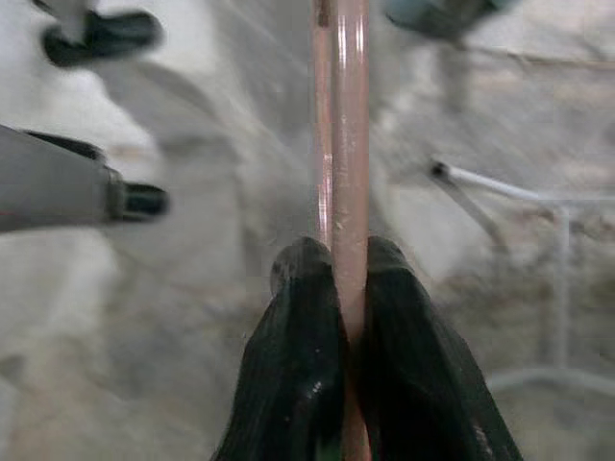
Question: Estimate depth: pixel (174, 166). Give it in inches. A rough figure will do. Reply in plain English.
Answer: 28 in, roughly.

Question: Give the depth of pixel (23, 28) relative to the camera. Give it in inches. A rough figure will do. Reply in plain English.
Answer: Approximately 25 in.

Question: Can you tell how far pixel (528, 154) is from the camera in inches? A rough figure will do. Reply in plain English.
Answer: That's 34 in.

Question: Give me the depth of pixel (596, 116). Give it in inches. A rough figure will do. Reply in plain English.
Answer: Estimated at 35 in.

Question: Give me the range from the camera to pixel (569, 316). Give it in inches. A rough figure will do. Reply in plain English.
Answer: Estimated at 36 in.

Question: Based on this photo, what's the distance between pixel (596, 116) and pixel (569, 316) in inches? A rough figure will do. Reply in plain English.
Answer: It comes to 18 in.

